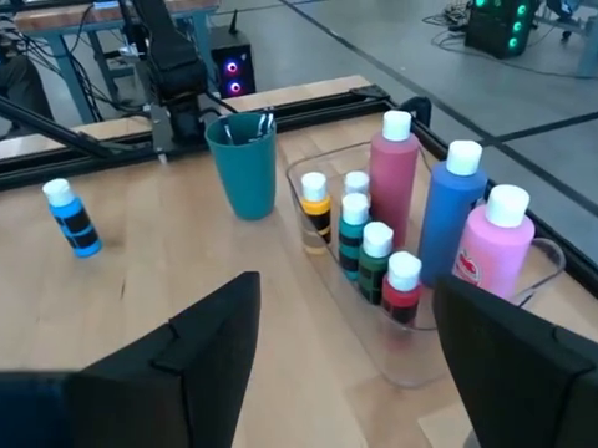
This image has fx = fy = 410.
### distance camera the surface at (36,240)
21.6 in

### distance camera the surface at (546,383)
2.4 in

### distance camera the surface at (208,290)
18.3 in

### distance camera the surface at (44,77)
92.0 in

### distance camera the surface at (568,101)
102.1 in

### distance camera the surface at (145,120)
31.2 in

